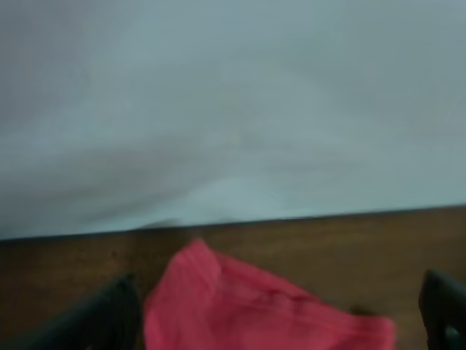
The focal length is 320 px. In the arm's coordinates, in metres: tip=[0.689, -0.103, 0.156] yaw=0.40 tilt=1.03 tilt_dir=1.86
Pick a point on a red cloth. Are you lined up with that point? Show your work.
Red cloth: pixel (221, 306)
Where the gripper would land, going straight down: (240, 335)
Error right in the picture ≈ -0.015 m
Error up in the picture ≈ 0.019 m
Picture right, in the arm's axes = (cos(yaw), sin(yaw)) = (cos(0.40), sin(0.40)) = (0.921, 0.389)
Picture up, in the arm's axes = (-sin(yaw), cos(yaw)) = (-0.389, 0.921)
Move = error right × picture right + error up × picture up = -0.015 × (0.921, 0.389) + 0.019 × (-0.389, 0.921) = (-0.021, 0.012) m
New position = tip + move = (0.689, -0.103) + (-0.021, 0.012) = (0.668, -0.091) m
Distance to move = √((-0.021)² + 0.012²) = 0.024 m
Lined up (within 0.02 m)? 0.024 ≥ 0.02, so no
